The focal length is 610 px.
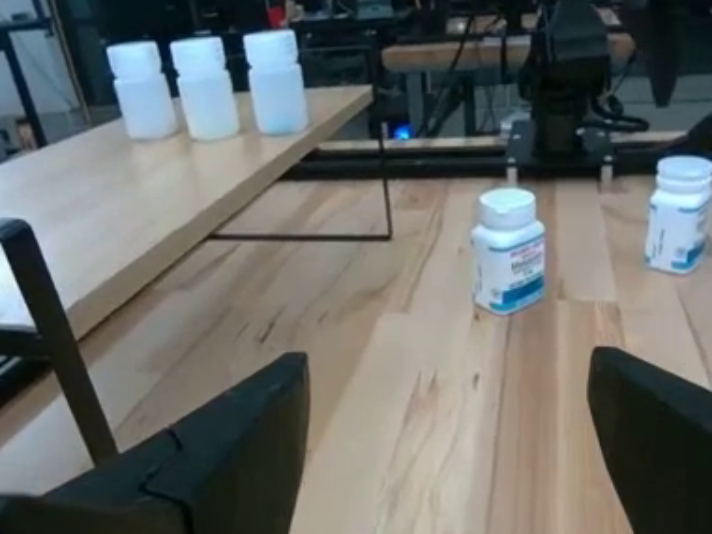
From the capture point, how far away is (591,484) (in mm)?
293

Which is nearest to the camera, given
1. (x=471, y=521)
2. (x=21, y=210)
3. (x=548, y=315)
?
(x=471, y=521)

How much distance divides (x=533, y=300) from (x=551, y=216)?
0.578 feet

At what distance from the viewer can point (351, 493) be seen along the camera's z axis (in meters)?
0.309

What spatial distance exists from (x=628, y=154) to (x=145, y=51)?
0.526m

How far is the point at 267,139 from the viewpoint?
0.388 metres

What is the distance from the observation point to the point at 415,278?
0.516 m

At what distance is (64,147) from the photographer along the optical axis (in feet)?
1.397

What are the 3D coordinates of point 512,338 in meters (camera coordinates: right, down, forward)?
(0.109, 0.049, 0.415)

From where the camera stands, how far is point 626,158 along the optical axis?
679mm

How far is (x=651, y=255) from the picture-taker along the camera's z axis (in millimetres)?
480

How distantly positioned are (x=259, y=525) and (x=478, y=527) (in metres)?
0.229

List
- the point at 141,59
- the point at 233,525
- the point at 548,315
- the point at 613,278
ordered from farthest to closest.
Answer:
the point at 613,278, the point at 548,315, the point at 141,59, the point at 233,525

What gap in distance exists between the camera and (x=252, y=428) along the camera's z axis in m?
0.076

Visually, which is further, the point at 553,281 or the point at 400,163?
the point at 400,163

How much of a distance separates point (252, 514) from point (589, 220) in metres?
0.561

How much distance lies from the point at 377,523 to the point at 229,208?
0.551 feet

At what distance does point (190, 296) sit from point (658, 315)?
0.376 m

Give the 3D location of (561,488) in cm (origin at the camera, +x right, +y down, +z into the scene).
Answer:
(10.2, 10.9, 29.3)

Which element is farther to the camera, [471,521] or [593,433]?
[593,433]

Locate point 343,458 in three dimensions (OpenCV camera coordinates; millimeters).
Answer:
(-6, 105, 332)

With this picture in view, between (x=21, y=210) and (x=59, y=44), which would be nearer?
(x=21, y=210)

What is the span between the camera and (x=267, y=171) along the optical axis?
1.113 ft
